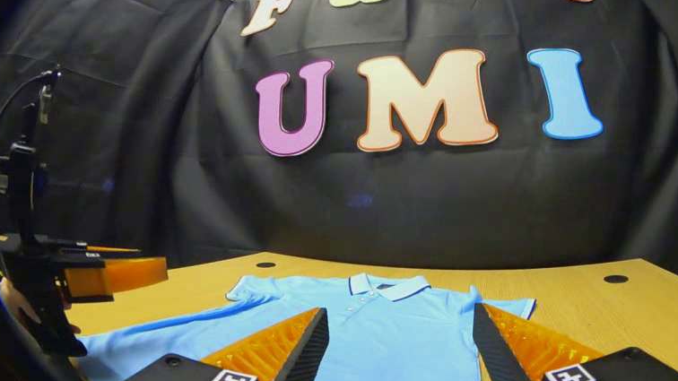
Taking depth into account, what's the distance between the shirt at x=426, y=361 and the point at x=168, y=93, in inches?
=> 45.2 inches
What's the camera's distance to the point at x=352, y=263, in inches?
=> 31.3 inches
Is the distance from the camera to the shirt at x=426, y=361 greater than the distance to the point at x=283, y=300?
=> no
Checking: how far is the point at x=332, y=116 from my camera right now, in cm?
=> 78.9 centimeters
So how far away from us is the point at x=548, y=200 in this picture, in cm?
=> 53.8 centimeters
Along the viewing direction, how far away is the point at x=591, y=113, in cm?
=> 47.2 centimeters
